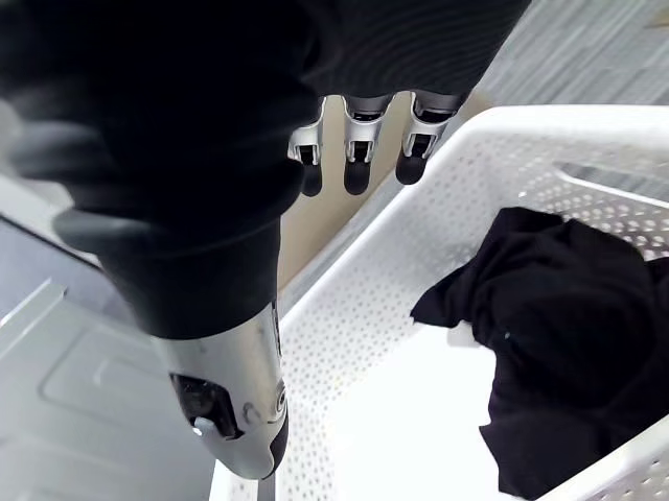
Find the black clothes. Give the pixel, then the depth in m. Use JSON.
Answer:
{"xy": [566, 335], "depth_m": 0.210}

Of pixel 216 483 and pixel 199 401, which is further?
pixel 216 483

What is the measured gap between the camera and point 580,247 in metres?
0.23

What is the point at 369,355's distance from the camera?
331 mm

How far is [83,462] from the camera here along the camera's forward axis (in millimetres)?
365

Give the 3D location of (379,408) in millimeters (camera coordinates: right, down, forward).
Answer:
(53, 144, 310)

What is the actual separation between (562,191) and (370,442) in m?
0.27

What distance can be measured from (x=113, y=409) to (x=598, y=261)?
21.90 inches

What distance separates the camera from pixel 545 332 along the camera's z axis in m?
0.22

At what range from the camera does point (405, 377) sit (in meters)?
0.31

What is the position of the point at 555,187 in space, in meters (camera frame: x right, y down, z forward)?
(0.170, -0.055, 0.235)

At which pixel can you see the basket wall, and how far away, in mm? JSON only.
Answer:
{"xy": [366, 271], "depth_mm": 312}

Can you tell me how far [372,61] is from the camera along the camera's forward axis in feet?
0.21

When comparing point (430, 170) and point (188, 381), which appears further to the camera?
point (430, 170)

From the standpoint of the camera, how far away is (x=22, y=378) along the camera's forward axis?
1.275 ft

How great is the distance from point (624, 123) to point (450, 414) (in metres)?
0.22

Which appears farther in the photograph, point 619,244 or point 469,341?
point 469,341

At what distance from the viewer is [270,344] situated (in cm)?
7.2

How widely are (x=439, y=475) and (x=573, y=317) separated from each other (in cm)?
14.9
